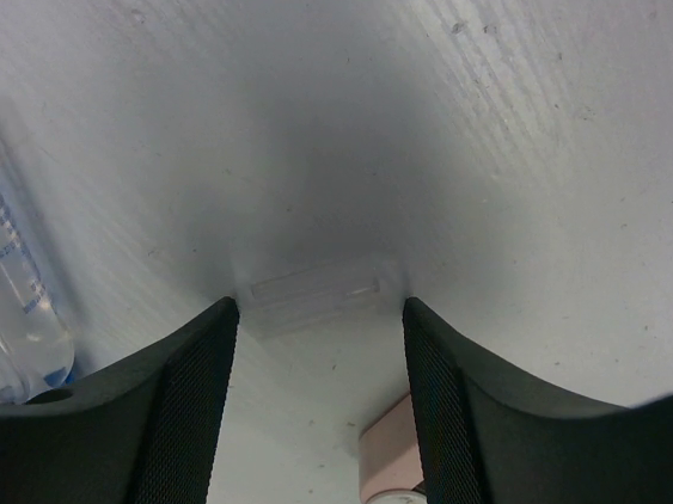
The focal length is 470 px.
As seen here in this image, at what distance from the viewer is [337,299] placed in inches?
5.85

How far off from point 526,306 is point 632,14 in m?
0.084

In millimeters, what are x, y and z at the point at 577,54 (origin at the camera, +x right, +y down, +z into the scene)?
(57, -47, 108)

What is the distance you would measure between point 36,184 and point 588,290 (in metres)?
0.167

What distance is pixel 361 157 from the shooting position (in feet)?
0.405

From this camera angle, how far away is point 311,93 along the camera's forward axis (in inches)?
4.51

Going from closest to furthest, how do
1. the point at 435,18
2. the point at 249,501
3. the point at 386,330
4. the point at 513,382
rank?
the point at 513,382, the point at 435,18, the point at 386,330, the point at 249,501

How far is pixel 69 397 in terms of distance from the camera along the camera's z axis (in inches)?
2.95

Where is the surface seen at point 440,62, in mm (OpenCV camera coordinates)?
(25, -45, 110)

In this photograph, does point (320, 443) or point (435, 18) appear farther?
point (320, 443)

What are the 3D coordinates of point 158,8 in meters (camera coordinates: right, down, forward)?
(-0.040, -0.055, 0.105)

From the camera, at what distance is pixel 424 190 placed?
0.128 metres

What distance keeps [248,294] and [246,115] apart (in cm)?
5.7

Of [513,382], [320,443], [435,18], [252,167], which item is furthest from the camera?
[320,443]

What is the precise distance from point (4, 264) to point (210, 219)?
5.5cm

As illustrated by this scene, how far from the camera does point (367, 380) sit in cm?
16.9

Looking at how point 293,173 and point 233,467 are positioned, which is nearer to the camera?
point 293,173

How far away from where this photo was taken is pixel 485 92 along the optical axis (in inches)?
4.47

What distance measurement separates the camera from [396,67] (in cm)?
11.1

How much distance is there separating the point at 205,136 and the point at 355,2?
4.9cm

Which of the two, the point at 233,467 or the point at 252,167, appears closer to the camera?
the point at 252,167

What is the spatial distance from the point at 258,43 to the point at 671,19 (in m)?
0.094

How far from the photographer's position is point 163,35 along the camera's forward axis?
10.8 centimetres
